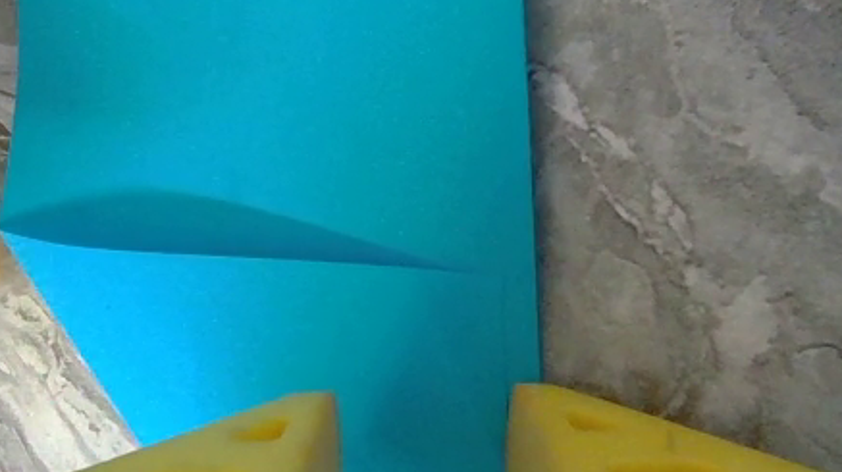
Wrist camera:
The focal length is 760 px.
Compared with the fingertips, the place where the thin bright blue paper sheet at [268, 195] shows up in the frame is higher.
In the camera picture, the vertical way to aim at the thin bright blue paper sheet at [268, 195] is up.
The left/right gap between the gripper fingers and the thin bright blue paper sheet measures 2.4 cm left.
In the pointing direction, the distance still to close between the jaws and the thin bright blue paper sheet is 2.8 cm.
